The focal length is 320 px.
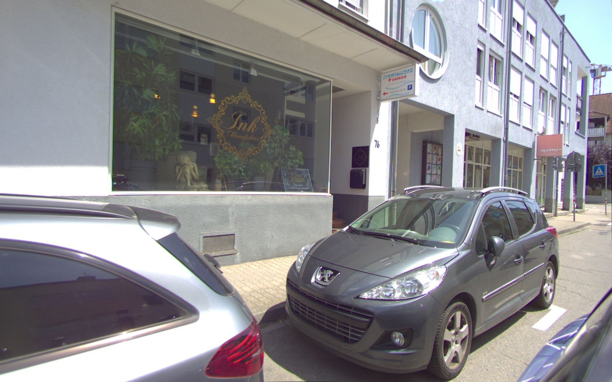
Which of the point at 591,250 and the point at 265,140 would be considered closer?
the point at 265,140

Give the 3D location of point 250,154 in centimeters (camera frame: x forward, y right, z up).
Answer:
(610, -99, 61)

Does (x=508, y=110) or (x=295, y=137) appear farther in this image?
(x=508, y=110)

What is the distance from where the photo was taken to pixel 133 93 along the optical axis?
14.5 ft

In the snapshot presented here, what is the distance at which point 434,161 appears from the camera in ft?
40.7

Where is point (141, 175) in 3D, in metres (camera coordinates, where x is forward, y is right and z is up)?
(4.39, -2.23, 0.16)

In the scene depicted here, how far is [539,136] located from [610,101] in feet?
155

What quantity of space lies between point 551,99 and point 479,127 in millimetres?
9356

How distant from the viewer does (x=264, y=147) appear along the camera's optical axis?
5815 millimetres

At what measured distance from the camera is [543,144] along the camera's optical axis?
15160 mm

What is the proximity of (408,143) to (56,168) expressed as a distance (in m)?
10.6

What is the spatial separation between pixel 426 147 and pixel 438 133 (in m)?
1.27

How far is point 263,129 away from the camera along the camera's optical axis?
555 centimetres

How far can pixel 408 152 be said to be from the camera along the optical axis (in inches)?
460

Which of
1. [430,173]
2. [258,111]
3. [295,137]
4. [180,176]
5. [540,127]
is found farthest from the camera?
[540,127]

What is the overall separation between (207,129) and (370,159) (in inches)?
214

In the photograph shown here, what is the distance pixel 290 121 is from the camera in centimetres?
941

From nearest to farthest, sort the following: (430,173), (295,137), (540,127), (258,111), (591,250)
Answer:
(258,111) < (295,137) < (591,250) < (430,173) < (540,127)

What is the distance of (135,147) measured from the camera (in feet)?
14.9

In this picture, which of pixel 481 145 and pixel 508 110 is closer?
pixel 508 110

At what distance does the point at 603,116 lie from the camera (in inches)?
1794

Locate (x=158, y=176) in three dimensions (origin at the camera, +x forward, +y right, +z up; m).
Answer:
(4.78, -2.17, 0.16)

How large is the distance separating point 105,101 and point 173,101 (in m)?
0.88
